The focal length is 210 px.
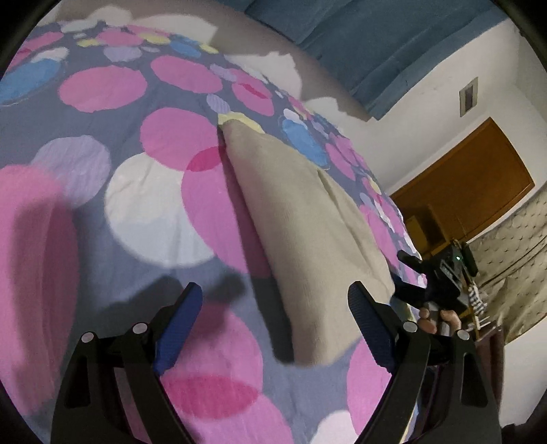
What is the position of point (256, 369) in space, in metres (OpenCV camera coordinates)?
(-0.013, 0.098, 0.119)

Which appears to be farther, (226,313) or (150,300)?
(226,313)

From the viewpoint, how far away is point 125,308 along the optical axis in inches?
3.66

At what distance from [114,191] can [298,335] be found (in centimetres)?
17.4

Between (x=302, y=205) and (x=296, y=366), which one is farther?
(x=302, y=205)

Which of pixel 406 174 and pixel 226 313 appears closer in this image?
pixel 226 313

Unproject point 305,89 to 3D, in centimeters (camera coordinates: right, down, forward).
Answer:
(12.8, -57.7, 72.9)

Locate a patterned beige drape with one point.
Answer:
[512,259]

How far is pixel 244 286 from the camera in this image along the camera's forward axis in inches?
6.19

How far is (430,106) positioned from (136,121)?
164.2 centimetres

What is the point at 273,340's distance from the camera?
14.4 cm

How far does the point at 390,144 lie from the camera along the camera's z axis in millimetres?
1304

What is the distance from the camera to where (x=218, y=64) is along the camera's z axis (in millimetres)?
389

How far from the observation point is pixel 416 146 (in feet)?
4.70

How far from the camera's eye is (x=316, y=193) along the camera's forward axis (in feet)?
0.84

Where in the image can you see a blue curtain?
(358,41)

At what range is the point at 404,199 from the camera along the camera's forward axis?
196.9 cm

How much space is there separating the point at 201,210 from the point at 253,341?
4.47 inches

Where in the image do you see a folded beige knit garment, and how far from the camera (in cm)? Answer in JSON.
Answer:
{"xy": [307, 232], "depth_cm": 17.5}

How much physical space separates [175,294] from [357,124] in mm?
1221

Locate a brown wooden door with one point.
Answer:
[479,183]
